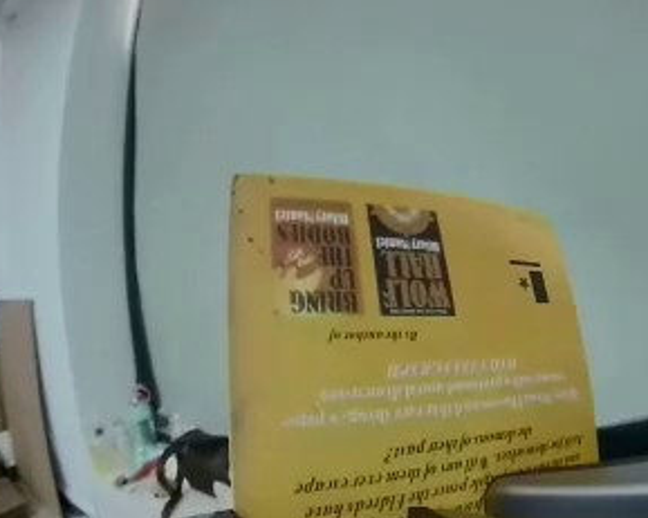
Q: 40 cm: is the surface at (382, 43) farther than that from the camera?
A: Yes
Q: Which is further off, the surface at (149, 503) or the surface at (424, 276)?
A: The surface at (149, 503)
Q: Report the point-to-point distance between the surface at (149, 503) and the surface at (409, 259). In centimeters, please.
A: 108.6 cm
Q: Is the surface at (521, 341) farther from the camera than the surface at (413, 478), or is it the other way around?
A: The surface at (521, 341)
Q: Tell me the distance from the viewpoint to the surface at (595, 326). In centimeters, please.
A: 51.3 cm
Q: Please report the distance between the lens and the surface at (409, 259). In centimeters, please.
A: 12.0 cm
